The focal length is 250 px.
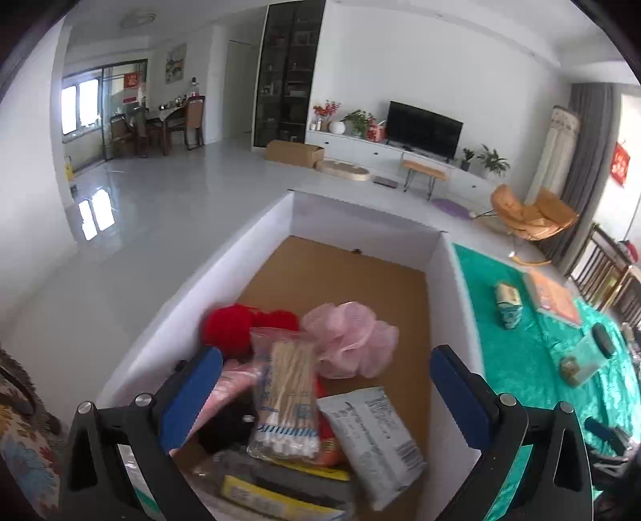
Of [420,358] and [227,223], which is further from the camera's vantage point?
[227,223]

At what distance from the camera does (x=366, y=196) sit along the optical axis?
2209mm

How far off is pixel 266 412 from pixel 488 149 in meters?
3.145

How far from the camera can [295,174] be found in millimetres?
2447

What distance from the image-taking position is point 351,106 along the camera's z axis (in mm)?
2461

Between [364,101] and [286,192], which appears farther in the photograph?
[364,101]

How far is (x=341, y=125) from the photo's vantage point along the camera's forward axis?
2.573 meters

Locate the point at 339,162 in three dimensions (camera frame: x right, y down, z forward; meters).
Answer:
(0.183, -1.349, 2.745)

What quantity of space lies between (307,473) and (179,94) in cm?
500.9

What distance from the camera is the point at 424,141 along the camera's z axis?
237.8 cm

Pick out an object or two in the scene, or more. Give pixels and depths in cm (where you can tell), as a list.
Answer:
- white pouch (375, 431)
- swab pack (287, 405)
- pink pouf (353, 341): 24.1 cm
- box (361, 221): 44.4 cm

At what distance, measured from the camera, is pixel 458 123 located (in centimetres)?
209.1

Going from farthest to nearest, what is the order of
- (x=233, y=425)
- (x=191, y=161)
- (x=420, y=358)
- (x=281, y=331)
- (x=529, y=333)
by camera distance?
1. (x=191, y=161)
2. (x=529, y=333)
3. (x=420, y=358)
4. (x=281, y=331)
5. (x=233, y=425)

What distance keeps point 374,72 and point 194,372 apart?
3.200 m

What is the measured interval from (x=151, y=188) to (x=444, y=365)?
2747 millimetres

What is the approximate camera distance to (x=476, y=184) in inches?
90.14

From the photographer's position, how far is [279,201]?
400 millimetres

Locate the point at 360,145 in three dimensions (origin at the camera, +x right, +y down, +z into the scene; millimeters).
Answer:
(422, -1503, 2562)
